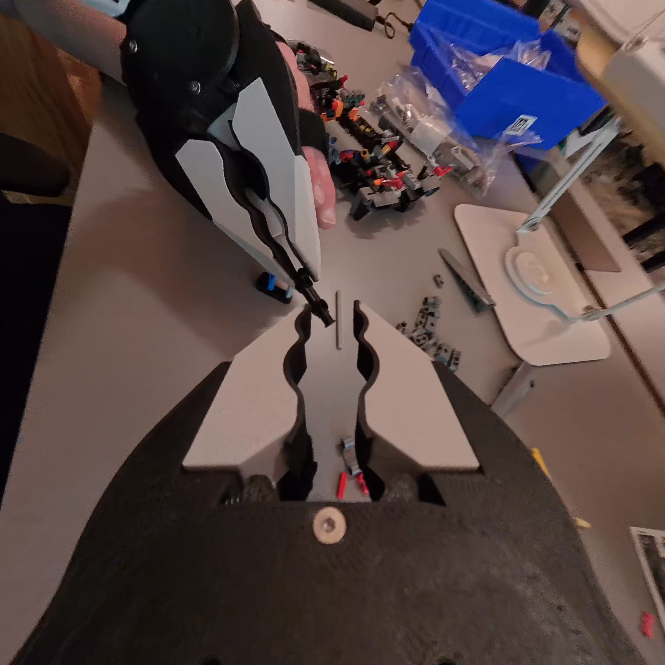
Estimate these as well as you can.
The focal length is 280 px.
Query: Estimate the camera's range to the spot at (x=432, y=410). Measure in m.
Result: That's 0.08 m.
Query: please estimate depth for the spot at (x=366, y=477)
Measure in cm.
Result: About 19 cm from the camera.
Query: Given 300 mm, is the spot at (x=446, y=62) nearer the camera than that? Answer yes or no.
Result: no
